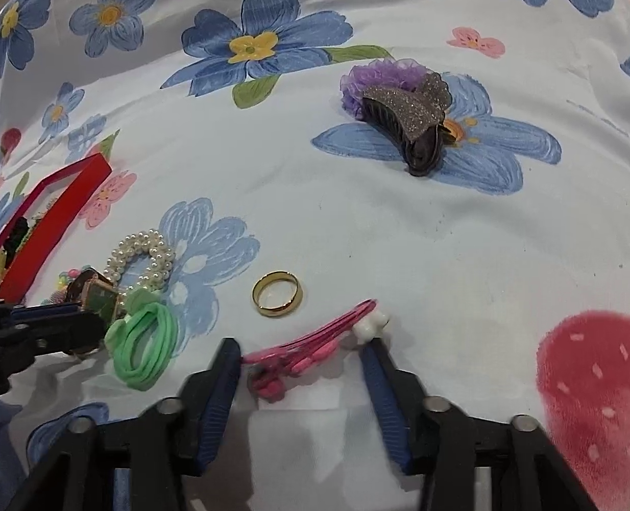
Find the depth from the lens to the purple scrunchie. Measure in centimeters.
23 cm
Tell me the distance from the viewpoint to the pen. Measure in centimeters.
No pen in view, so I can't say.
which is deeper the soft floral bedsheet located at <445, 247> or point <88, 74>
point <88, 74>
